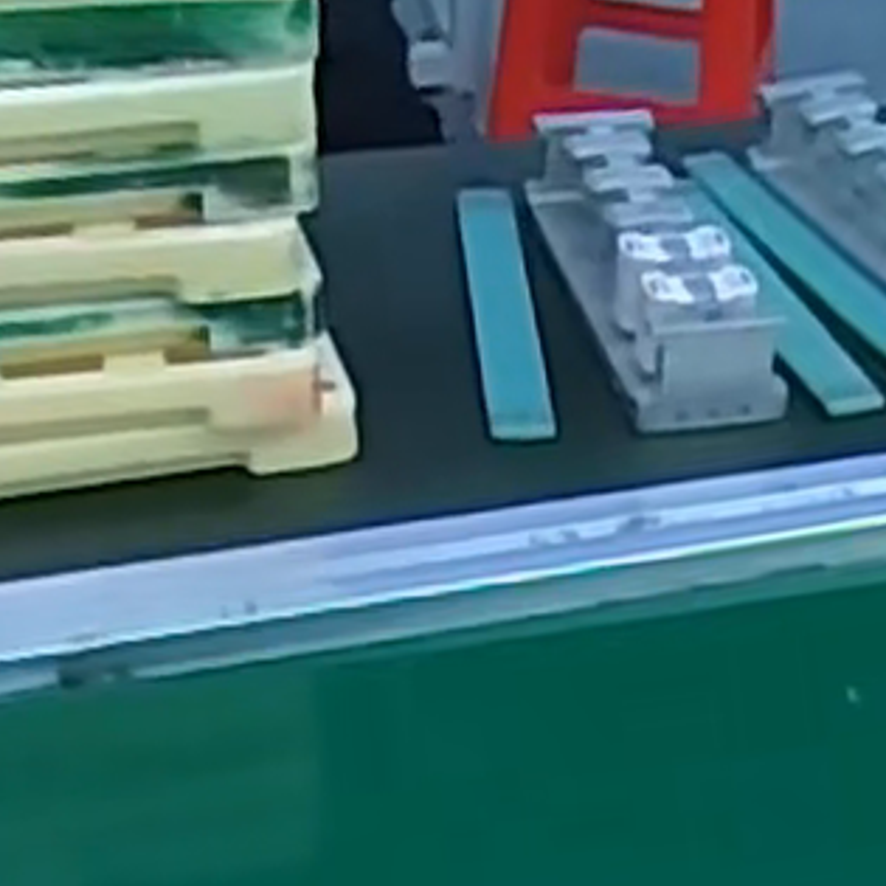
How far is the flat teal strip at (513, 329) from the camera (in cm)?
84.6
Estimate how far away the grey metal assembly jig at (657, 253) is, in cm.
83.7
